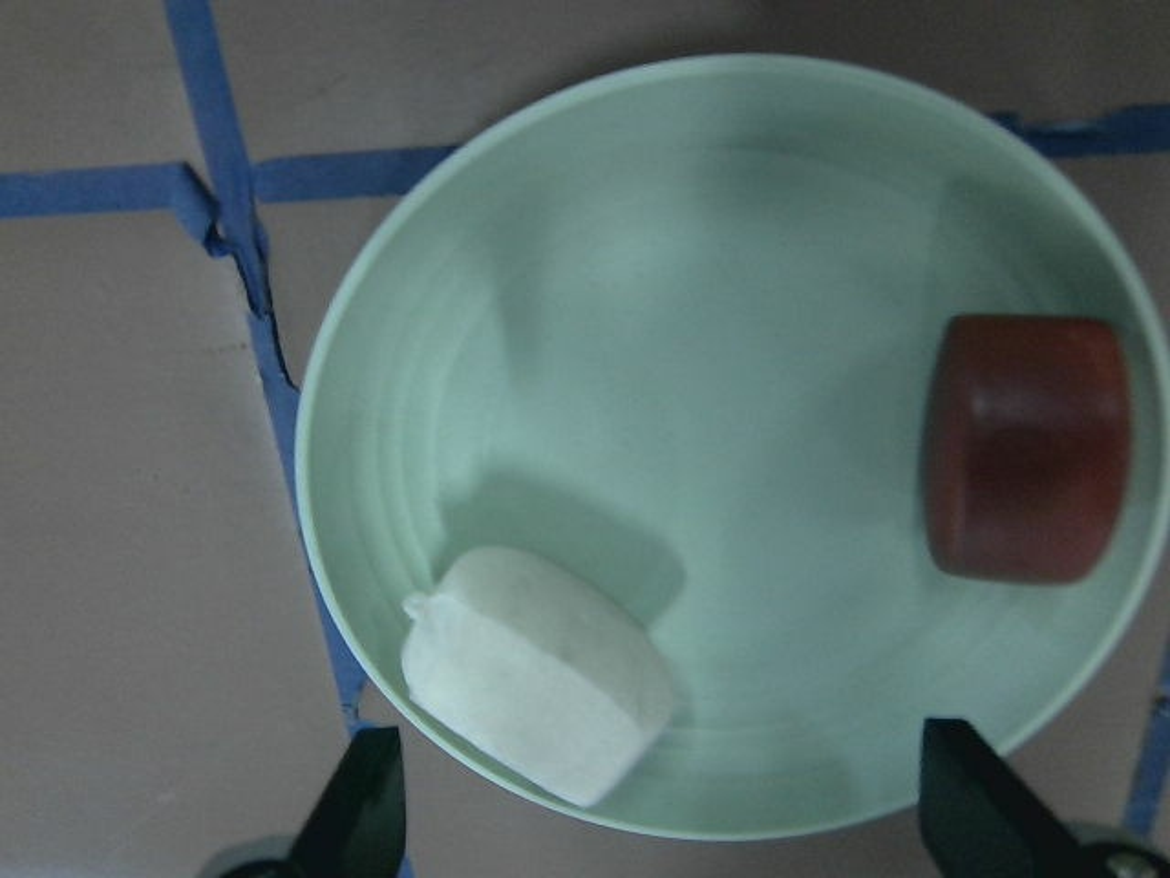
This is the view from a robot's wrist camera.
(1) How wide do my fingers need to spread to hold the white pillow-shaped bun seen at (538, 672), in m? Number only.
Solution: 0.062
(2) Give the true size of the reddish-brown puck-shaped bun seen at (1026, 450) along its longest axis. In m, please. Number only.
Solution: 0.057
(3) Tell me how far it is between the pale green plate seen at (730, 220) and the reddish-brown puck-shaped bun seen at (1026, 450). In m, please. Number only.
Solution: 0.077
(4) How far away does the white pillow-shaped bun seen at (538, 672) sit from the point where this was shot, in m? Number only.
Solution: 0.191
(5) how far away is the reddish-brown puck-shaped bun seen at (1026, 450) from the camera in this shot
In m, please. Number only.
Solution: 0.167
